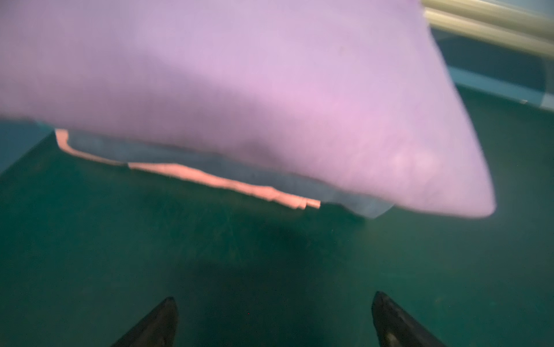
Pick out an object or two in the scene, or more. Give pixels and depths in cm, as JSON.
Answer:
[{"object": "lavender shirt", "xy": [239, 90], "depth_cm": 6.9}]

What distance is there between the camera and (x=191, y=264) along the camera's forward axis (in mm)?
131

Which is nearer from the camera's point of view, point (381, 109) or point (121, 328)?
point (381, 109)

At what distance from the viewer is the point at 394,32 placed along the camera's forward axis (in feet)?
0.34

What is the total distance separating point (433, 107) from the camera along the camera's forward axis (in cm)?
8.9

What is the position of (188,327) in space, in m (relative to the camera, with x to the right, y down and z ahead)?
(-0.051, 0.082, 0.114)

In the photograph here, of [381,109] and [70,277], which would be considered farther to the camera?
[70,277]

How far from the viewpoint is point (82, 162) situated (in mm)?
157

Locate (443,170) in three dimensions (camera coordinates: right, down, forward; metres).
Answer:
(0.071, -0.003, 0.082)

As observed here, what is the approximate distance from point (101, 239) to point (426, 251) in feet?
0.80

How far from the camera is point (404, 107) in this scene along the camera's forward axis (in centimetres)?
8.2

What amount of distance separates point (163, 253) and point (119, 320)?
38mm

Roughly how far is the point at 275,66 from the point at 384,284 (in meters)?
0.15

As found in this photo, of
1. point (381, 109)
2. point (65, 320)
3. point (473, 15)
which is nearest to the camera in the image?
point (381, 109)

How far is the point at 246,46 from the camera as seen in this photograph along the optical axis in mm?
73

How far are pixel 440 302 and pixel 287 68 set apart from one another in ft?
0.58

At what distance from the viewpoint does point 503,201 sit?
193mm

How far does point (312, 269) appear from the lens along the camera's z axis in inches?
5.46
